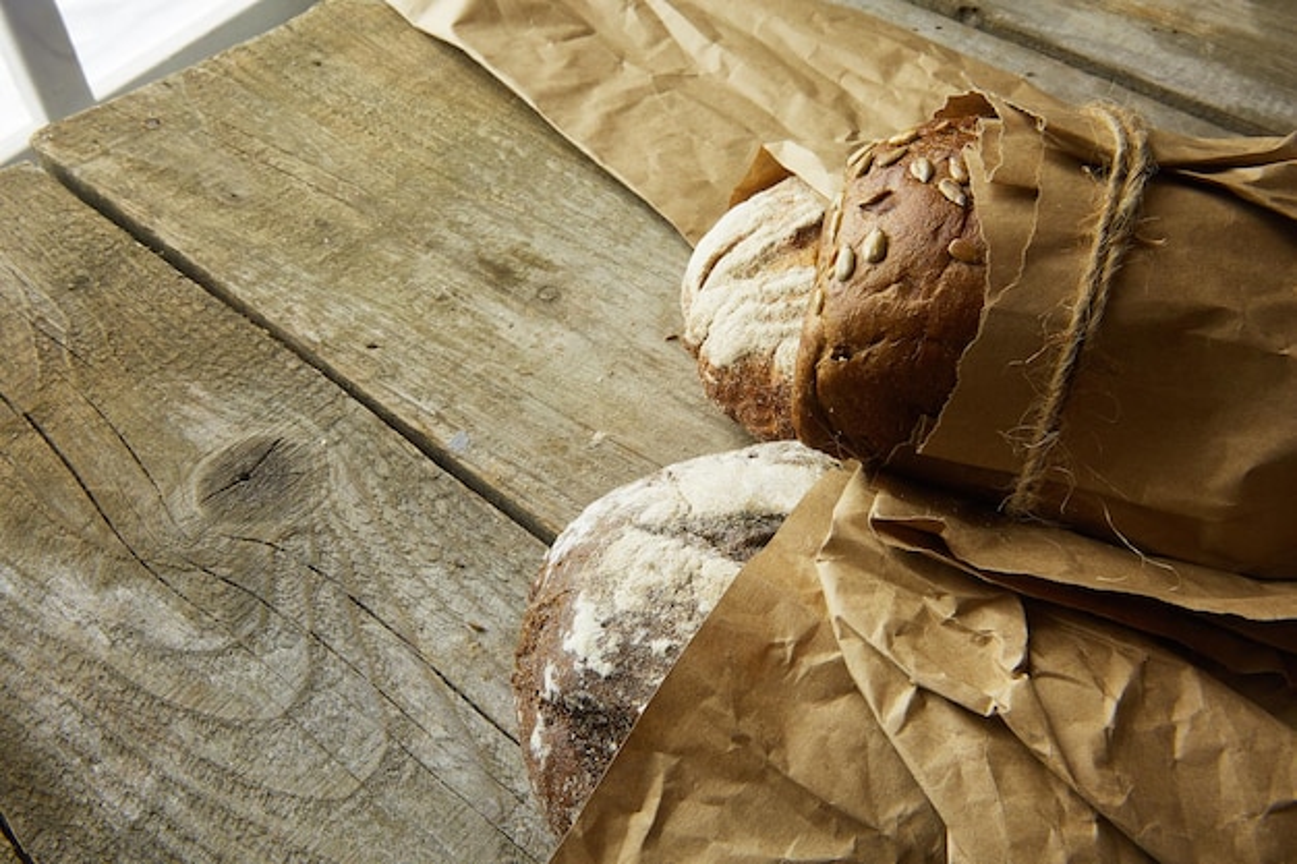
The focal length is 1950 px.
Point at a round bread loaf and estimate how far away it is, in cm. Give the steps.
Pixel: (639, 603)
Edge pixels: (527, 765), (767, 442)
Size in pixels = sqrt((767 - 527)^2 + (765 - 442)^2) = 402 px
True size: about 12.5 cm
Distance from the camera = focal length * true size / size in pixels = 1950 * 12.5 / 402 = 60.6 cm
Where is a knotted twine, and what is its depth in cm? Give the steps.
Pixel: (1090, 297)
Edge pixels: (1020, 516), (1136, 119)
Size in pixels = sqrt((1136 - 1020)^2 + (516 - 119)^2) = 414 px
True size: about 11.5 cm
Distance from the camera = focal length * true size / size in pixels = 1950 * 11.5 / 414 = 54.2 cm
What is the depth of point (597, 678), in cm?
58.4
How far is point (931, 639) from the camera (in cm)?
54.4
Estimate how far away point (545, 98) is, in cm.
87.0
